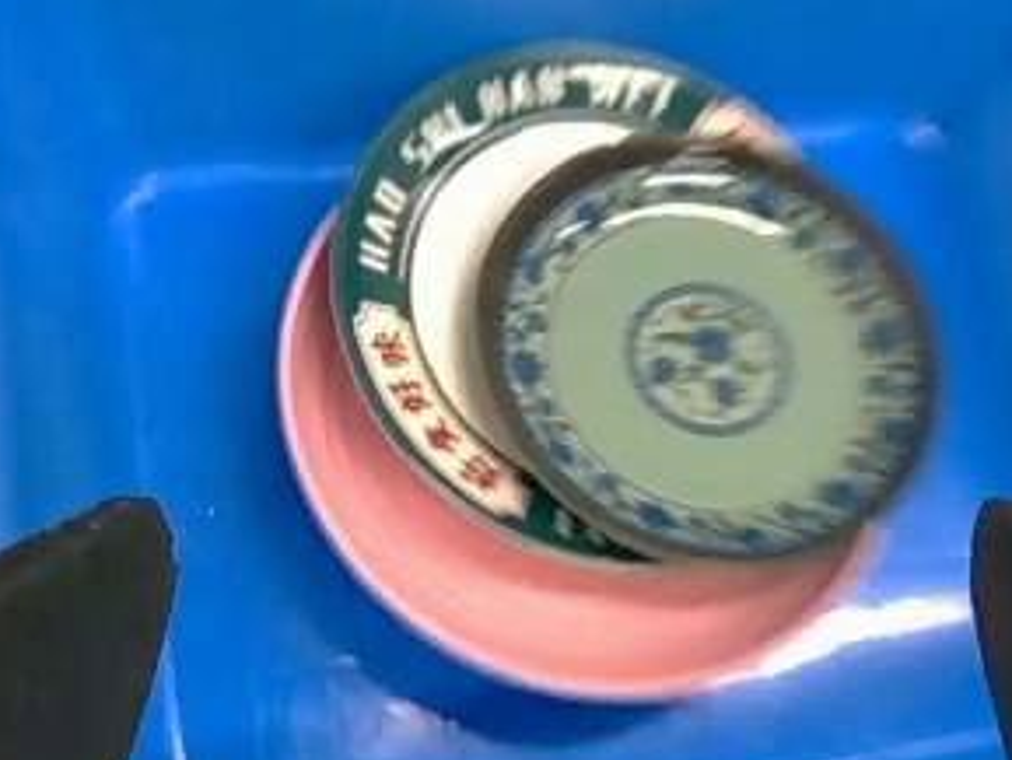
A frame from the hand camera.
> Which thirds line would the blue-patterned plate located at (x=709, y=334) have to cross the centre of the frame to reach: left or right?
left
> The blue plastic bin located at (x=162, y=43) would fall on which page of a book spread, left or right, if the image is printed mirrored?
right
